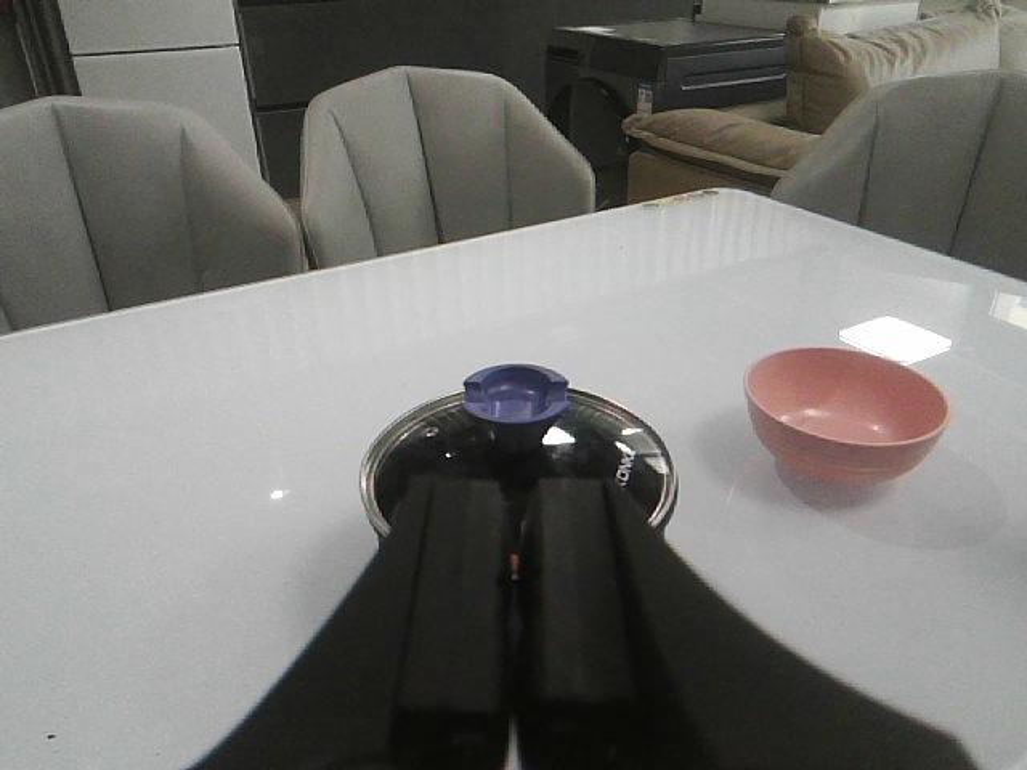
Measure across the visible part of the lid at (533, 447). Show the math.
Real span ≈ 16.8 cm
Endpoints: (370, 451), (664, 444)
Span in pixels = √((664 - 370)² + (451 - 444)²) = 294 px
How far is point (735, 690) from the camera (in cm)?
7.1
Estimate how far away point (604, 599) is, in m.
0.092
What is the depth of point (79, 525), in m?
0.540
